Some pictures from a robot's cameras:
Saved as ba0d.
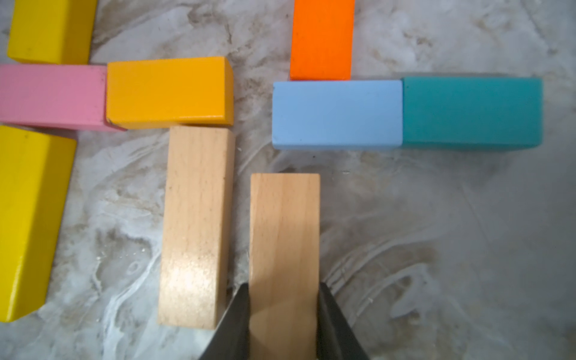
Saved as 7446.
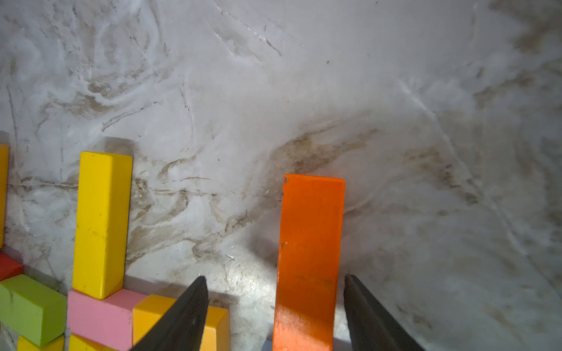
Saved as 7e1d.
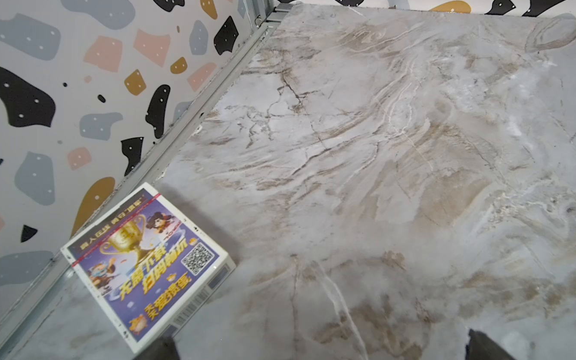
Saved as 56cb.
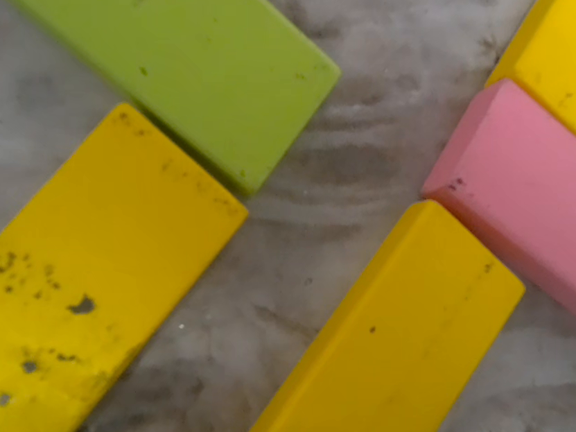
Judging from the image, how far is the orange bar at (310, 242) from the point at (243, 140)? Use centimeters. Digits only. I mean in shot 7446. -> 6.5
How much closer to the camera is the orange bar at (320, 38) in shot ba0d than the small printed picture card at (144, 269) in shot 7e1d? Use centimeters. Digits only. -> 8.0
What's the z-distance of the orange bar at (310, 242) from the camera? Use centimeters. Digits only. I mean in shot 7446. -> 9.2
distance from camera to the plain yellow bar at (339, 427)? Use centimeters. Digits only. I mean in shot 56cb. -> 9.1
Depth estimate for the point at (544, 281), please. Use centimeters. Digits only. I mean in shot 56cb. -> 10.6
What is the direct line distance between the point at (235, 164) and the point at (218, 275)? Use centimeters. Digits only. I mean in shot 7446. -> 6.5
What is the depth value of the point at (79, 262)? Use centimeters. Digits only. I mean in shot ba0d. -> 11.4
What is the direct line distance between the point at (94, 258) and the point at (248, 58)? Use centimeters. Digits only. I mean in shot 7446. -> 15.6
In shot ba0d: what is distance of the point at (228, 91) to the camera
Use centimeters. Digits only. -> 10.2
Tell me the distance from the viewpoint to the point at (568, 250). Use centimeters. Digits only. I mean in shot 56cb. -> 9.9
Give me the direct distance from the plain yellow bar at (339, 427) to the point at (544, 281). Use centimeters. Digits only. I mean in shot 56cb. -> 5.9
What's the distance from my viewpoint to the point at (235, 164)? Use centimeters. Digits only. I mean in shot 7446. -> 11.8
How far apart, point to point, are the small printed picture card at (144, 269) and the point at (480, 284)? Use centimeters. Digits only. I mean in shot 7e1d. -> 19.0
